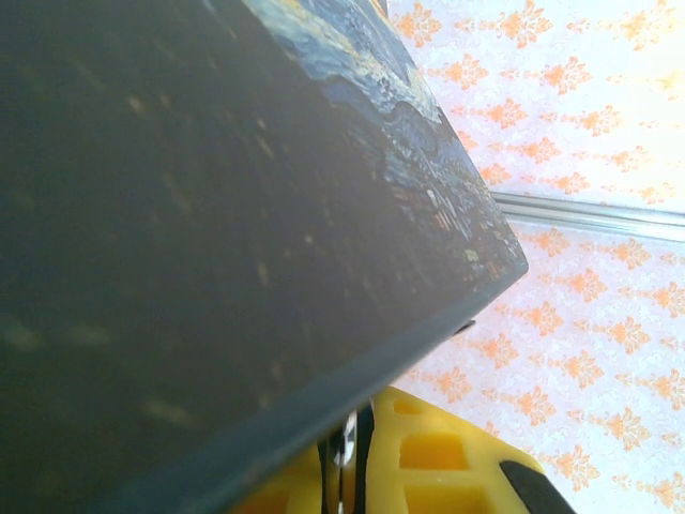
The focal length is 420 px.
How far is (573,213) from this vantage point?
2.402 ft

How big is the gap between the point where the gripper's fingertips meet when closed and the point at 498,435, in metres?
0.64

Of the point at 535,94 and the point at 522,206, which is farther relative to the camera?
the point at 522,206

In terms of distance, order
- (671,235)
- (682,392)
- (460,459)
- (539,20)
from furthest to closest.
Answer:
(671,235)
(682,392)
(539,20)
(460,459)

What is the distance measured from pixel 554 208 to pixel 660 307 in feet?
0.74

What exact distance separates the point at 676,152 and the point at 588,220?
0.17 metres

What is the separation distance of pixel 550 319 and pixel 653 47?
1.325 ft

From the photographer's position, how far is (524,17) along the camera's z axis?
0.48m

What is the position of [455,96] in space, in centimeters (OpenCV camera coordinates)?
(17.1, -23.3, 60.7)

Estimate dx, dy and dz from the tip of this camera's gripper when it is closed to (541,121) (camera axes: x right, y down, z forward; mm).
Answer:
(293, -232, 510)

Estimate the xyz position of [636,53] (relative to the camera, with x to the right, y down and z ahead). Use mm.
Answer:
(341, -234, 476)

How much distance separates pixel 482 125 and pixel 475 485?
26.13 inches

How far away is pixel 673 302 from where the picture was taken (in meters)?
0.66

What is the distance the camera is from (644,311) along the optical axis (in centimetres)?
66.5

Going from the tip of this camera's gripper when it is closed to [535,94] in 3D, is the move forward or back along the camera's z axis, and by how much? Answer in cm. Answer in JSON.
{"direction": "forward", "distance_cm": 47.1}

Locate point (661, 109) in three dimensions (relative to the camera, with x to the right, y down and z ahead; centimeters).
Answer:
(41.3, -18.9, 53.1)

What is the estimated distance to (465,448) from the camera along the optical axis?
6.7 cm

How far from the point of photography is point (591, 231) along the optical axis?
28.98 inches

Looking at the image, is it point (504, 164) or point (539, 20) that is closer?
point (539, 20)

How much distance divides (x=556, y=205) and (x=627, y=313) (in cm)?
21.1

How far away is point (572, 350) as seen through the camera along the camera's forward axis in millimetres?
664

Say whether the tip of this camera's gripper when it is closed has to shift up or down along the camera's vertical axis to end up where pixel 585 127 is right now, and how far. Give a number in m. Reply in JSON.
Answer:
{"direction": "up", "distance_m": 0.219}

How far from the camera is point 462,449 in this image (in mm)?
67

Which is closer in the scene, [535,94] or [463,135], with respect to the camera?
[535,94]

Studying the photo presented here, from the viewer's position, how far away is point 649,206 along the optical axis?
0.69 metres

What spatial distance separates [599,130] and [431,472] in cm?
66.8

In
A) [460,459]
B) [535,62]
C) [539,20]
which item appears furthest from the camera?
[535,62]
